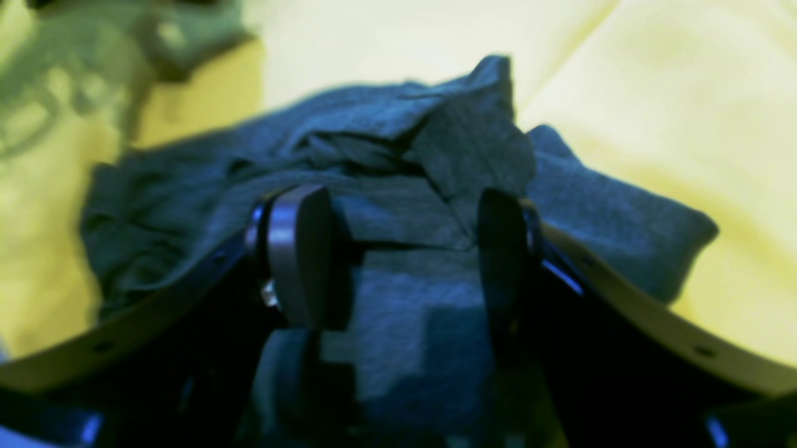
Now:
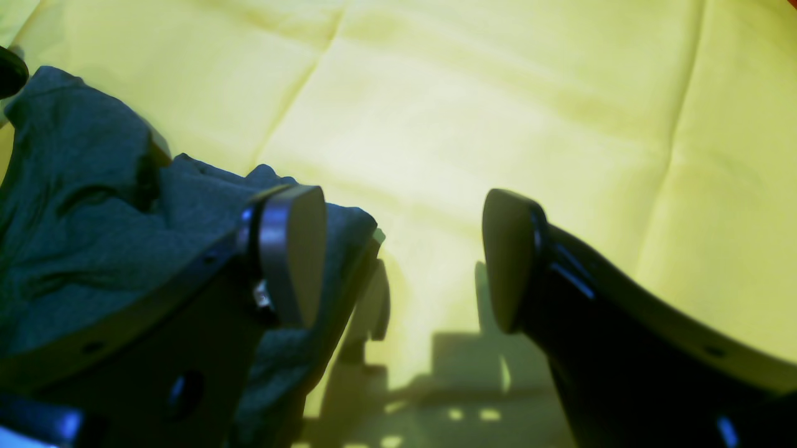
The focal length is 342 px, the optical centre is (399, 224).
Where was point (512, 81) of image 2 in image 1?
out of view
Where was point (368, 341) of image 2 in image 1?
hidden
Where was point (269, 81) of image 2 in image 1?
[537, 29]
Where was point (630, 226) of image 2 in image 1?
out of view
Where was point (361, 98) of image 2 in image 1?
[654, 68]
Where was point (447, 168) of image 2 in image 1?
[764, 186]
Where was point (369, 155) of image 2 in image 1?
[654, 146]
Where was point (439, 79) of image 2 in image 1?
[771, 60]
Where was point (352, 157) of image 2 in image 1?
[630, 143]
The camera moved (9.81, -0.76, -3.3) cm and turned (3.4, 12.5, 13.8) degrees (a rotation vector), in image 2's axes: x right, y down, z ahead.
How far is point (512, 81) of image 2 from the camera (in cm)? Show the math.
Match in image 1: out of view, so can't triangulate
Estimated depth ≈ 25.2 cm
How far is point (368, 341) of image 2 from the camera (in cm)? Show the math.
Match in image 1: hidden, so can't triangulate
Estimated depth ≈ 20.3 cm
